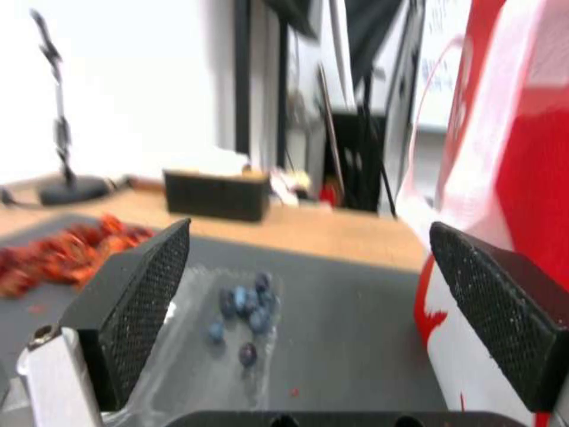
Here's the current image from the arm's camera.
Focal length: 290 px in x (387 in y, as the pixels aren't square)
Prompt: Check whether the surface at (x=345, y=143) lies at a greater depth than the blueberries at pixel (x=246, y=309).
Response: yep

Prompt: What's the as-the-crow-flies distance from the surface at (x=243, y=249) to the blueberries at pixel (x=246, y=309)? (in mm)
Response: 169 mm

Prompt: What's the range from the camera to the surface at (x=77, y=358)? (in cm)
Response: 6.4 cm

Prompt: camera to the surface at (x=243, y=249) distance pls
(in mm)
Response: 535 mm

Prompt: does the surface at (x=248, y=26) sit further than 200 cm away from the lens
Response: nope

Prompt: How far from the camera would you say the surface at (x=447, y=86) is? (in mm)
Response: 2188 mm

